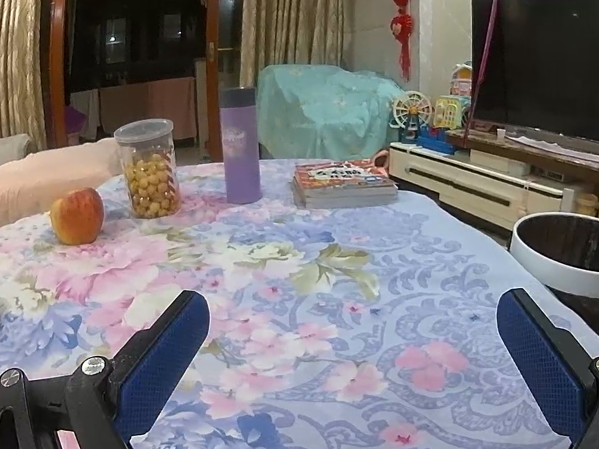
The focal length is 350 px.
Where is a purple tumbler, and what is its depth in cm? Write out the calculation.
Position in the image: (238, 103)
Opposite edges: (222, 147), (258, 144)
Size in the image = √((258 - 222)² + (147 - 144)²) = 36 px
Actual size ≈ 6.0 cm
Distance from the camera = focal length × actual size / size in the image = 350 × 6.0 / 36 = 58.3 cm
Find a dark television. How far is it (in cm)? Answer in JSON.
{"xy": [577, 57], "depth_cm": 121.8}
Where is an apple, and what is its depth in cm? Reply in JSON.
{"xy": [76, 216], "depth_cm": 38.4}
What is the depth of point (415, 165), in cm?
200.3
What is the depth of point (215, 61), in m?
2.649
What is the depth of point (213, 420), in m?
0.181
